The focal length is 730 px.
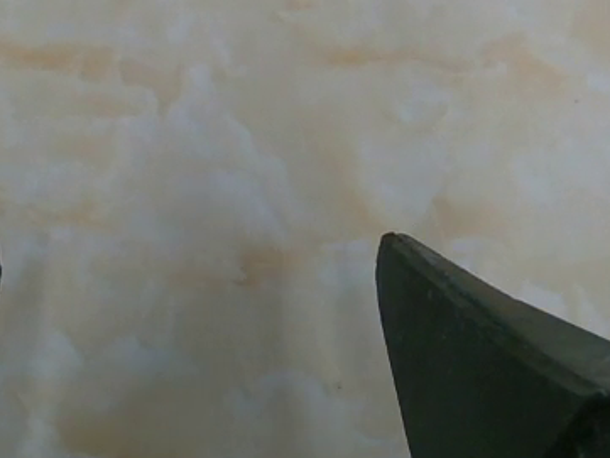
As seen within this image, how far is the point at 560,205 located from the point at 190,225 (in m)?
0.10

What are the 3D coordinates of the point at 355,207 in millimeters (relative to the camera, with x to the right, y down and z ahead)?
(13, -7, 210)

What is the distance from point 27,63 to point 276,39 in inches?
3.11

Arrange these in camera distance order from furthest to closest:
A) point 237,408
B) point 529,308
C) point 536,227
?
point 536,227
point 237,408
point 529,308

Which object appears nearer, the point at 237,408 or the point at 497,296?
the point at 497,296

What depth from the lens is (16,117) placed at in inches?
8.22

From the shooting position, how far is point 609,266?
0.694ft

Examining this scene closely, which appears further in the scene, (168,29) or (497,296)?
(168,29)

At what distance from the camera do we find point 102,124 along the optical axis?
211 millimetres

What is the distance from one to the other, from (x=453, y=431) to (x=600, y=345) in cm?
2.6

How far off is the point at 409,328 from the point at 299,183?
85 mm

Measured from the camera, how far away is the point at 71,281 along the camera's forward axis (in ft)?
0.64

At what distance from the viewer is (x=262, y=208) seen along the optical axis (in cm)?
20.7

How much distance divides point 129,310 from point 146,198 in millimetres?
32

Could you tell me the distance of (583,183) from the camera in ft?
0.72

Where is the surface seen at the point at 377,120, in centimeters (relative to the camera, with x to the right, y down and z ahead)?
(2.1, -3.2, 22.1)

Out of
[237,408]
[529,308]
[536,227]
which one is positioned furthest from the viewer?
[536,227]

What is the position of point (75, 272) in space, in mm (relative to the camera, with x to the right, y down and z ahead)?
(-63, 12, 194)

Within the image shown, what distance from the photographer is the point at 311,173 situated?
8.36 inches

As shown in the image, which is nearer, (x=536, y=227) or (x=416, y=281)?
(x=416, y=281)

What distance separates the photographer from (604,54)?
0.24 metres

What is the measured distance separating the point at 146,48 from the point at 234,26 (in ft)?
0.10

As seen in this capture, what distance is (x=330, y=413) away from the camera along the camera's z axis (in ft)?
0.62
